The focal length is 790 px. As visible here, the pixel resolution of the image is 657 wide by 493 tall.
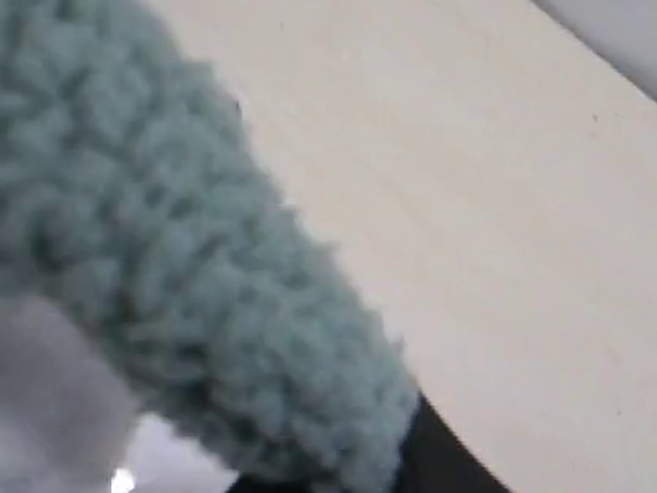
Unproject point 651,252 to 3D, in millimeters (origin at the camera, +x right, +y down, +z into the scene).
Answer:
(187, 4, 465)

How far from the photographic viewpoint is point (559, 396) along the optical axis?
0.403m

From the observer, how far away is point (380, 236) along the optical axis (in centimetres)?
37.1

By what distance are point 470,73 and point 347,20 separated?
0.251 ft

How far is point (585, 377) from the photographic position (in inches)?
16.32

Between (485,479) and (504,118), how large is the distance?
367 mm

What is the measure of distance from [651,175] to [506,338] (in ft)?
0.539

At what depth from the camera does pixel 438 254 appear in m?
0.386

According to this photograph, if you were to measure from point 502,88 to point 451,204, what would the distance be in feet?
0.275

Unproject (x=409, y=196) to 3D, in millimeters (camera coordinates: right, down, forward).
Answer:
(39, -24, 386)

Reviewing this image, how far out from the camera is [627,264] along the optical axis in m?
0.452

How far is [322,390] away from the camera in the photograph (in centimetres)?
8.4

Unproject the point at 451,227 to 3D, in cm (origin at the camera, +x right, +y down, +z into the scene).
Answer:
(6.1, -1.0, 39.4)

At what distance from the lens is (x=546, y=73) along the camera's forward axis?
457mm

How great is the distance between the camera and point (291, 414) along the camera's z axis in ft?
0.275

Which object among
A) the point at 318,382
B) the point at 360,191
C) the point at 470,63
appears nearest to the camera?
the point at 318,382

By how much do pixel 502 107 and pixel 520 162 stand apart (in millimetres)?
32

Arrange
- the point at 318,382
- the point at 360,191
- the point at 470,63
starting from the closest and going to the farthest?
the point at 318,382
the point at 360,191
the point at 470,63

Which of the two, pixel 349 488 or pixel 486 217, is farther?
pixel 486 217

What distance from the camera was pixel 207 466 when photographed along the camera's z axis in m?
0.303

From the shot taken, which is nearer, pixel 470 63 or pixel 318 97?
pixel 318 97

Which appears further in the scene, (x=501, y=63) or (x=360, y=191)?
(x=501, y=63)

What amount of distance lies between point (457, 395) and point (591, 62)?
231 mm
